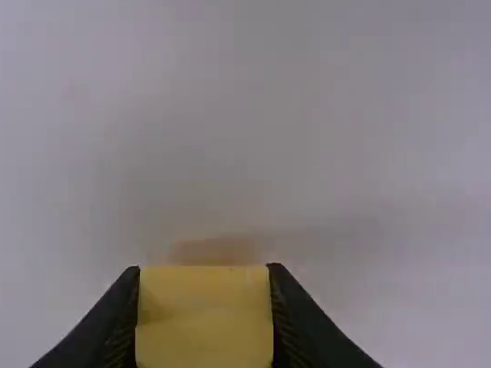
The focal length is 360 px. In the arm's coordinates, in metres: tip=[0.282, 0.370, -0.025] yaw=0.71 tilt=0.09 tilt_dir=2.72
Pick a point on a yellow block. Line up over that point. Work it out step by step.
Yellow block: at (203, 314)
Going straight down, the gripper lands at: (208, 285)
Gap right in the picture ≈ -0.001 m
Gap up in the picture ≈ 0.003 m
Picture right, in the arm's axes = (cos(yaw), sin(yaw)) = (cos(0.71), sin(0.71)) = (0.758, 0.652)
Picture up, in the arm's axes = (-sin(yaw), cos(yaw)) = (-0.652, 0.758)
Move = gap right × picture right + gap up × picture up = -0.001 × (0.758, 0.652) + 0.003 × (-0.652, 0.758) = (-0.003, 0.002) m
Target = tip + move = (0.282, 0.370) + (-0.003, 0.002) = (0.279, 0.372) m
Distance to move = √((-0.003)² + 0.002²) = 0.004 m
Lined up before the move (within 0.02 m)? 0.004 < 0.02, so yes
